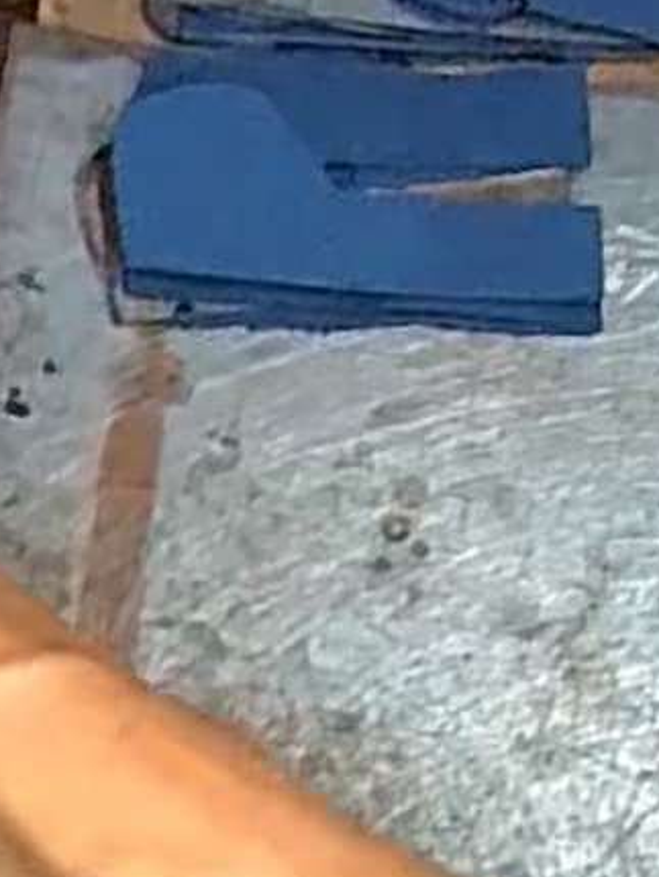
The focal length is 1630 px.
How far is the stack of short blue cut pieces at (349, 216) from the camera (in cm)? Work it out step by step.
Endpoints: (105, 191), (599, 213)
Physical size ≈ 14.7 cm
Apparent size = √((599 - 105)² + (213 - 191)²) = 494 px
Distance = focal length · physical size / apparent size = 1630 · 14.7 / 494 = 48.5 cm
